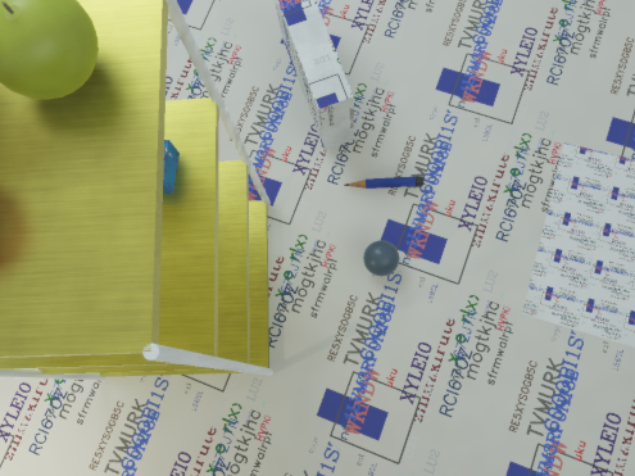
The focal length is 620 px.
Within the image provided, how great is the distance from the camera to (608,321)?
0.967 m

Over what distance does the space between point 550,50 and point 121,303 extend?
3.033 feet

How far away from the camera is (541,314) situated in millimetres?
975

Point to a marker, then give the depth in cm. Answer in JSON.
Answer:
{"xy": [389, 182], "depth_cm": 102.4}

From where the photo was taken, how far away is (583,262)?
3.250ft

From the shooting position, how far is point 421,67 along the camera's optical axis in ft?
3.563

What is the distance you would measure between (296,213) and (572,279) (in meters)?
0.450

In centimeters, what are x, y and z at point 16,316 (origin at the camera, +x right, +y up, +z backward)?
(-20.9, -5.4, -42.3)

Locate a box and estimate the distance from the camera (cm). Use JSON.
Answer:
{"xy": [314, 60], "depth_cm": 92.1}

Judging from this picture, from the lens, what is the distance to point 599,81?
41.71 inches

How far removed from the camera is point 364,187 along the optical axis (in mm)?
1034

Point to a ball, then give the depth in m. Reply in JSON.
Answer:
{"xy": [381, 258], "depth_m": 0.955}

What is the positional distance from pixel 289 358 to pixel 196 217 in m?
0.418

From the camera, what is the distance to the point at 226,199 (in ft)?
2.738

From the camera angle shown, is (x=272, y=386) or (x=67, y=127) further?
(x=272, y=386)

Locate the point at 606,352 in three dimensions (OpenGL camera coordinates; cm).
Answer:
(43.7, -17.3, -95.7)

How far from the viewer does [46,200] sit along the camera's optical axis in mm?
442

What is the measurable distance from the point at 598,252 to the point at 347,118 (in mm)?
449
